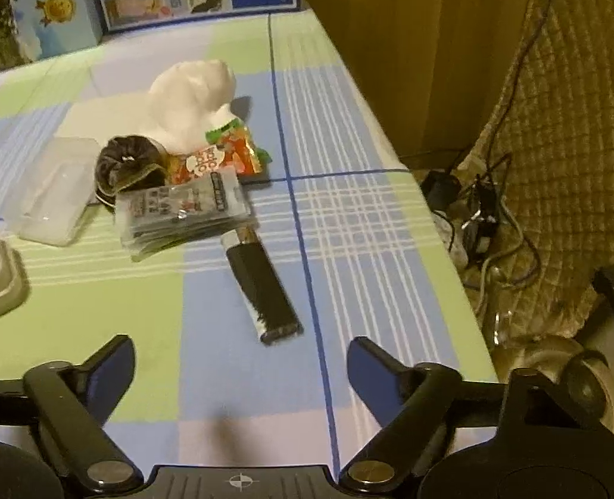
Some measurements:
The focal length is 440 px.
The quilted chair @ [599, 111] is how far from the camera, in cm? 52.9 cm.
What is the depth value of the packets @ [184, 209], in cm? 27.9 cm.
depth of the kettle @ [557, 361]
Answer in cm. 36.8 cm.
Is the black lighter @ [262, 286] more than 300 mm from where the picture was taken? No.
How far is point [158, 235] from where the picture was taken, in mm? 278 mm.
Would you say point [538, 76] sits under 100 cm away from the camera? Yes.
